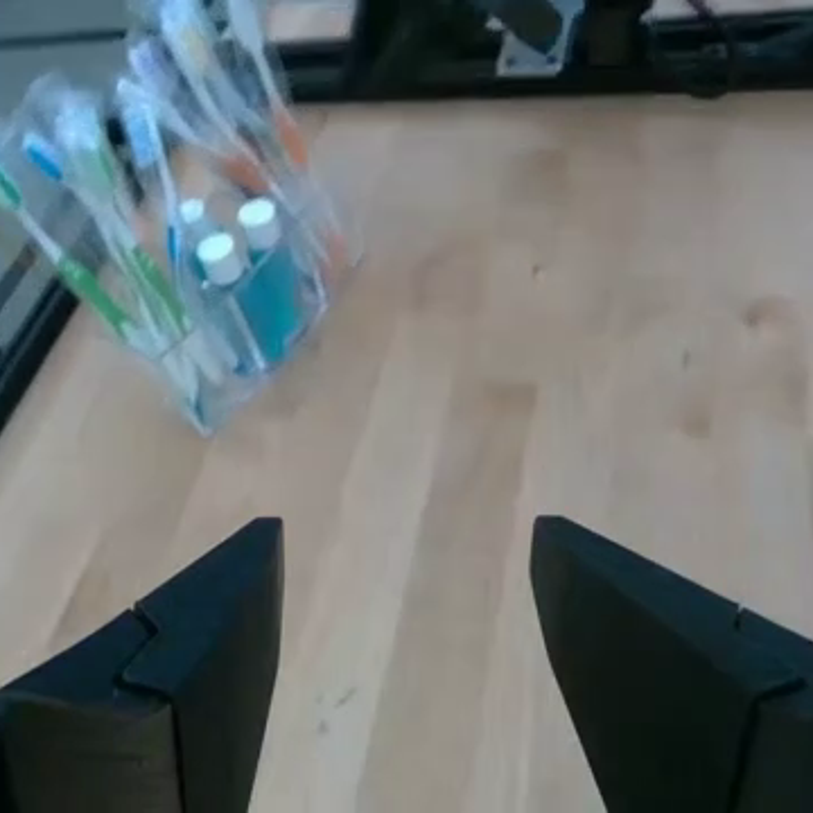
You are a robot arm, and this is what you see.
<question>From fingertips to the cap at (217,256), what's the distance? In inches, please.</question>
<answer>13 inches</answer>
